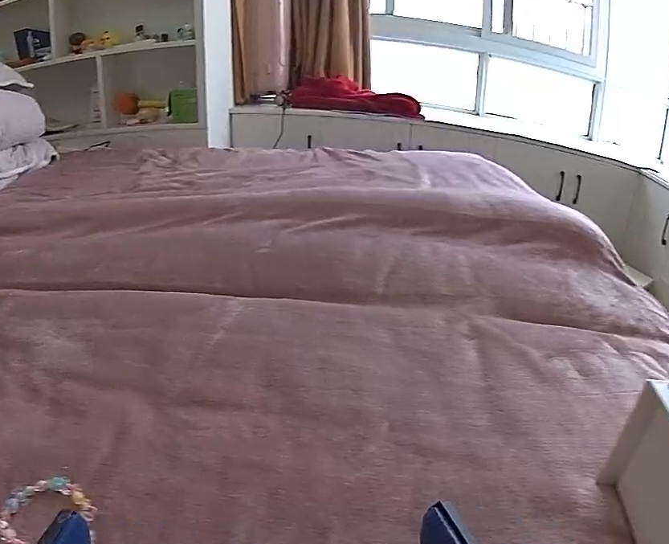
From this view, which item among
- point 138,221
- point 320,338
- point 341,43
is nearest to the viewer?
point 320,338

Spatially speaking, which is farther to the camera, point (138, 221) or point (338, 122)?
point (338, 122)

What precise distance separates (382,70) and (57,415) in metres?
2.376

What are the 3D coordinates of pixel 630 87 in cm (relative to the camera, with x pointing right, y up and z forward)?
(168.4, 111.9, 229.6)

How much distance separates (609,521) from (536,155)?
1.859 m

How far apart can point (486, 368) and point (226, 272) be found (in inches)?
13.13

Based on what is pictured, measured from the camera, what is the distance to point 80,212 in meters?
0.790

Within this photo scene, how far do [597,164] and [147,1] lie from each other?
1853 millimetres

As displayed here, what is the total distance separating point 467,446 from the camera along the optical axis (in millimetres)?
360

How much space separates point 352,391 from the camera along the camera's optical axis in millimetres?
419

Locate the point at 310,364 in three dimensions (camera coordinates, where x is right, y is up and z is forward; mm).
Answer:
(-22, -85, 452)

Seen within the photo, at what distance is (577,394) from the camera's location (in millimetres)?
427

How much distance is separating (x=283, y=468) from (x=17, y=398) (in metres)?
0.266

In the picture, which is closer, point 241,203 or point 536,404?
point 536,404

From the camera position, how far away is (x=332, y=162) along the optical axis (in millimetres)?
1259

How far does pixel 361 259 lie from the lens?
64.1cm

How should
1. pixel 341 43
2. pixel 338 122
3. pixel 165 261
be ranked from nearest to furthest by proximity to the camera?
pixel 165 261 → pixel 338 122 → pixel 341 43

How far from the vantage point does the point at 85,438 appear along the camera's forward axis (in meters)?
0.338

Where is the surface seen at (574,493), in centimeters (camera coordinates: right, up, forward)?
(18.6, -15.2, 31.1)

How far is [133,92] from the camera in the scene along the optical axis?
160.3cm

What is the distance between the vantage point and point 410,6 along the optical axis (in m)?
2.254

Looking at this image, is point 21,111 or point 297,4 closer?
point 21,111

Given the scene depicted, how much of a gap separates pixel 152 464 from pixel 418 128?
5.856 ft
